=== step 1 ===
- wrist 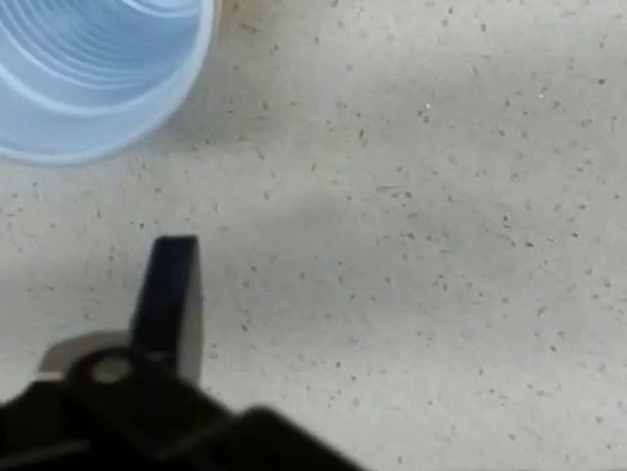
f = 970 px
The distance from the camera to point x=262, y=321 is 398 millimetres.
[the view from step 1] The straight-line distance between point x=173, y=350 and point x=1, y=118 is 148 millimetres.
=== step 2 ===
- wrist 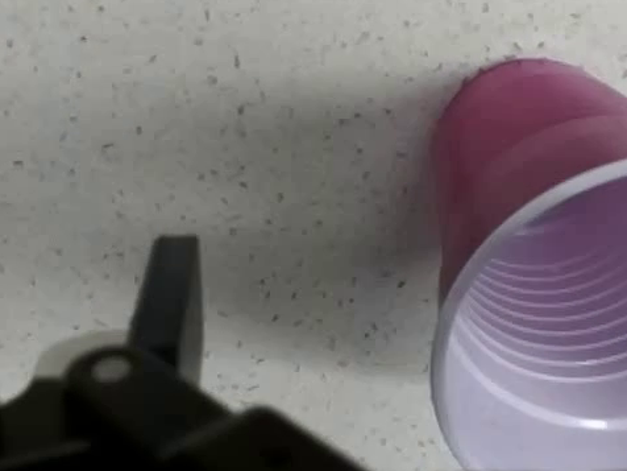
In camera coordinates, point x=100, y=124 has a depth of 302 millimetres.
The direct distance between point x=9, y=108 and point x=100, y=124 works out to 29 millimetres.
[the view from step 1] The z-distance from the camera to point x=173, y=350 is 127 millimetres.
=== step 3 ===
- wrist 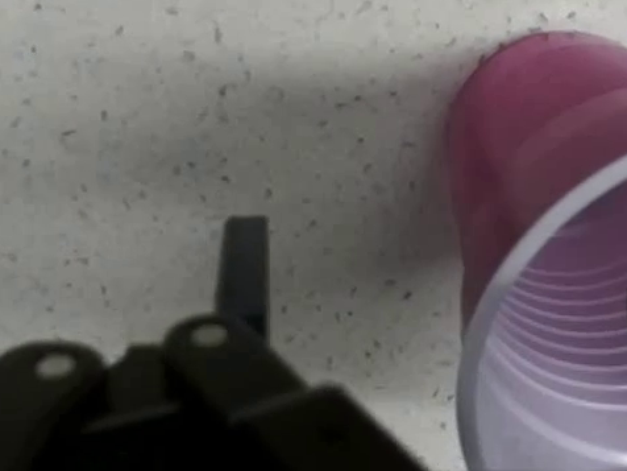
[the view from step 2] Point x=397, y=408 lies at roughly 354 millimetres from the camera.
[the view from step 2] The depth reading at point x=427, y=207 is 318 millimetres.
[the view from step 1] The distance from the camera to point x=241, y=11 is 349 millimetres.
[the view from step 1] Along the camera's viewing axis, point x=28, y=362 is 423 millimetres out.
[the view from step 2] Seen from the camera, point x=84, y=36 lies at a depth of 288 millimetres.
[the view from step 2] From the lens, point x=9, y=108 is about 298 millimetres away.
